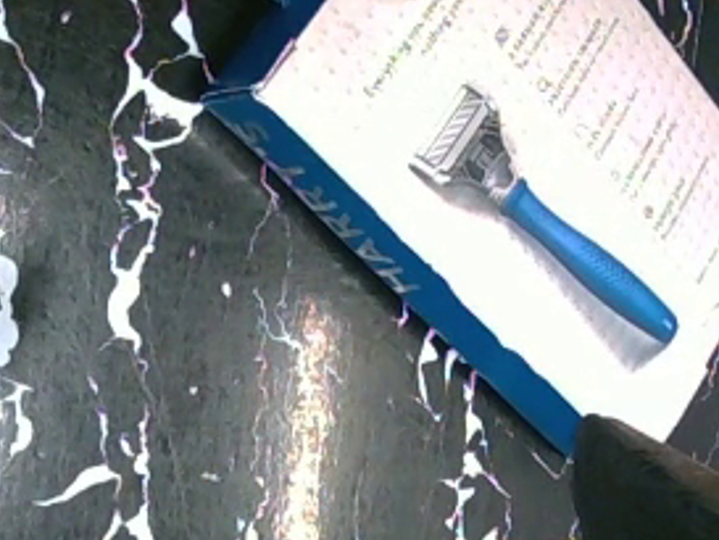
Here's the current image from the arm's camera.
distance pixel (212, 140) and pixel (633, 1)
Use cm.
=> About 13.8 centimetres.
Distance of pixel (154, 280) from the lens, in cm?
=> About 28.1 centimetres.
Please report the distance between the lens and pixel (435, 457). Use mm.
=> About 339 millimetres.
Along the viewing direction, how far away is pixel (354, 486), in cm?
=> About 32.2 centimetres.
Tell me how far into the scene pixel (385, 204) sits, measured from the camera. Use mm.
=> About 279 millimetres.
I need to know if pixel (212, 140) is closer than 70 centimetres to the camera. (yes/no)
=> Yes.
